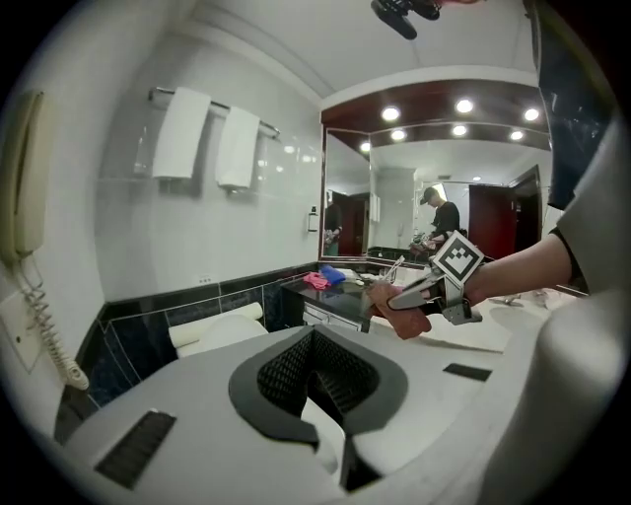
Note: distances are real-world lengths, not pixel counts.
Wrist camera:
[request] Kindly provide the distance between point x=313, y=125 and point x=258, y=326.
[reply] Approximately 1.264 meters
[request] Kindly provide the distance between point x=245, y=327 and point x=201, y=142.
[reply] Approximately 0.730 meters
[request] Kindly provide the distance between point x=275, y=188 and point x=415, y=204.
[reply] Approximately 1.004 meters
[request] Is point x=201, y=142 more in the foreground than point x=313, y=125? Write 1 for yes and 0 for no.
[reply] 1
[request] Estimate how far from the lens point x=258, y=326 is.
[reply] Approximately 0.514 meters
